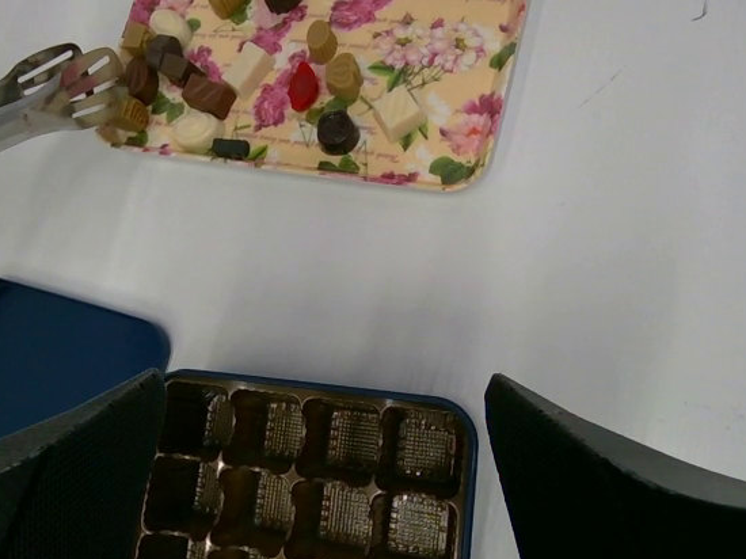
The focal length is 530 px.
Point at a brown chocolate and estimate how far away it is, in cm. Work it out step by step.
Location: (143, 80)
Edge pixels: (141, 59), (141, 102)
Apparent size = 102 - 59 = 43 px
Real size ~ 3.3 cm
Distance = focal length * real size / apparent size = 530 * 3.3 / 43 = 40.7 cm
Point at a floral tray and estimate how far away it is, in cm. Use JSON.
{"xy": [446, 50], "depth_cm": 34.6}
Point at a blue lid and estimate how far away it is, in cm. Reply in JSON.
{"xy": [34, 353], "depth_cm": 39.8}
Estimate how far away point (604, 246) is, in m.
0.30
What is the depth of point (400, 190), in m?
0.34
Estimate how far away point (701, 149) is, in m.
0.30
